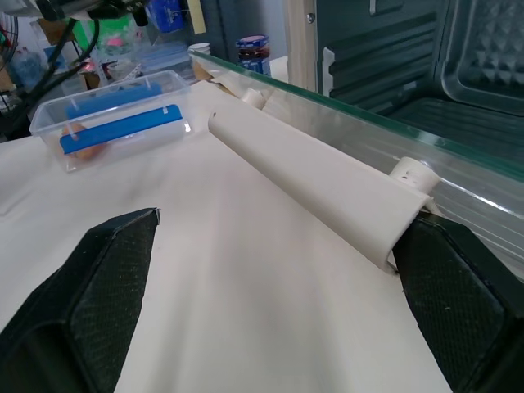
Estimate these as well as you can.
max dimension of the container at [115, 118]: 18.0 cm
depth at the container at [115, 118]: 39.5 cm
